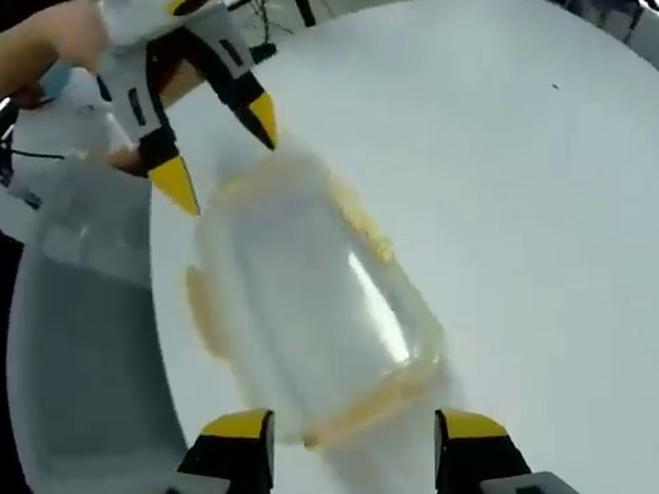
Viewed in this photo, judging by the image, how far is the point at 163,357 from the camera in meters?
0.251

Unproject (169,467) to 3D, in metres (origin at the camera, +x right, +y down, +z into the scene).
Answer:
(-0.155, 0.195, 0.175)

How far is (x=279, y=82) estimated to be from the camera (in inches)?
16.30

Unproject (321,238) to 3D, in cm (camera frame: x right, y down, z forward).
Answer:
(-0.7, -0.8, 25.1)

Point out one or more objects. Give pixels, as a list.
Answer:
- bare forearm (15, 50)

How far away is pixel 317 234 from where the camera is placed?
0.835 ft

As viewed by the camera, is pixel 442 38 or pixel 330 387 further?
pixel 442 38

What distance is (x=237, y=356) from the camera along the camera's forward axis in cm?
22.6

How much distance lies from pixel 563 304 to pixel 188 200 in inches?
11.15

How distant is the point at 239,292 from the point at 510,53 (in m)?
0.521

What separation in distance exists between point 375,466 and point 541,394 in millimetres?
131

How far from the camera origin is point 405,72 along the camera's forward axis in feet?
1.109

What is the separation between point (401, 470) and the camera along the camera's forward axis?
150 mm

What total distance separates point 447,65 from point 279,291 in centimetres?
37.5

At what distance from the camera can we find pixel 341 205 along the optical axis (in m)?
0.260

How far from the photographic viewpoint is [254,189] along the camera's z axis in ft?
1.003

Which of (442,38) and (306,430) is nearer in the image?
(306,430)

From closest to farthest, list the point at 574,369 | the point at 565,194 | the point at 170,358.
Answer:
1. the point at 574,369
2. the point at 565,194
3. the point at 170,358
